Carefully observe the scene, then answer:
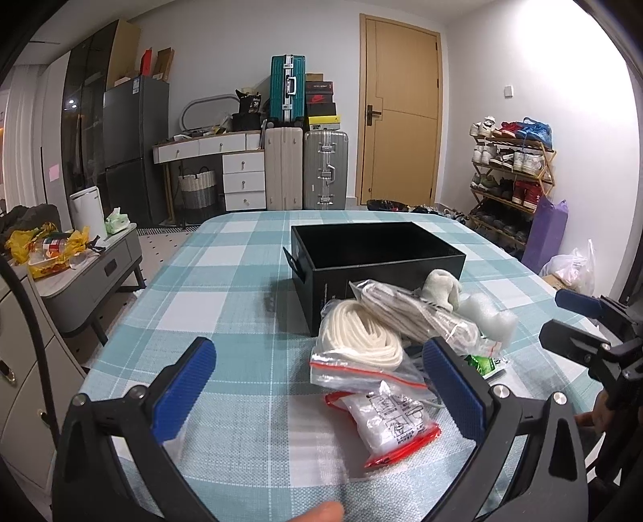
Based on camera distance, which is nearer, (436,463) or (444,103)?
(436,463)

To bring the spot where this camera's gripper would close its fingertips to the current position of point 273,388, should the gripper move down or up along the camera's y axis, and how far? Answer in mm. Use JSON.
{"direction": "down", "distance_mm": 61}

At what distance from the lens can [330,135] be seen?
168.9 centimetres

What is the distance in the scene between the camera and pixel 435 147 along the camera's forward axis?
2223mm

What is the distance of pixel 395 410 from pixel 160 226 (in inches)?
92.02

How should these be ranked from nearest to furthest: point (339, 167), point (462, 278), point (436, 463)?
point (436, 463), point (462, 278), point (339, 167)

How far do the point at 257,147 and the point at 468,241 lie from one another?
1733 millimetres

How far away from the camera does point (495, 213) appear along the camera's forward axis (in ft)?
4.75

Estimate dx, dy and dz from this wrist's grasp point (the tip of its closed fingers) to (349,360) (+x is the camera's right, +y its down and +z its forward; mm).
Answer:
(17, 18, 2)

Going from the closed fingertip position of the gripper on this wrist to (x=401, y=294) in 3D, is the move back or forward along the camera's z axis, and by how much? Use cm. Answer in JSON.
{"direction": "forward", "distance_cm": 4.1}

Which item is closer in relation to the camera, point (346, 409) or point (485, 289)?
point (346, 409)

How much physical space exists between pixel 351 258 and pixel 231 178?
1.79m

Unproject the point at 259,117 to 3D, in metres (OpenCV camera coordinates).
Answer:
(-0.484, -1.196, 1.675)

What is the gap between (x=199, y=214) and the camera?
6.132 ft

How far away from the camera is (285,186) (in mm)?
1873

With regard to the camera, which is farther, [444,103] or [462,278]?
[444,103]

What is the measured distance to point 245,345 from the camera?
0.711ft

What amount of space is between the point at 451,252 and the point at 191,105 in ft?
8.23

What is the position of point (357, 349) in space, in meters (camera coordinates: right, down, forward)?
(0.023, 0.049, 0.141)

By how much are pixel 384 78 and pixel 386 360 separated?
103.60 inches

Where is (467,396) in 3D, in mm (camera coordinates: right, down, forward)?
(50, 43, 64)

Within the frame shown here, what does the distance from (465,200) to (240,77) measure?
2437 mm

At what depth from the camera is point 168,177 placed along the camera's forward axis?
1.82 meters

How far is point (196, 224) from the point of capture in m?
1.91

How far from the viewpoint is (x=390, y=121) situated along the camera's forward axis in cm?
207.6

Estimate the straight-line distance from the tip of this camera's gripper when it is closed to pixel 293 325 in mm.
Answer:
122

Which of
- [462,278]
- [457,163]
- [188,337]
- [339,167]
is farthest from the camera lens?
[457,163]
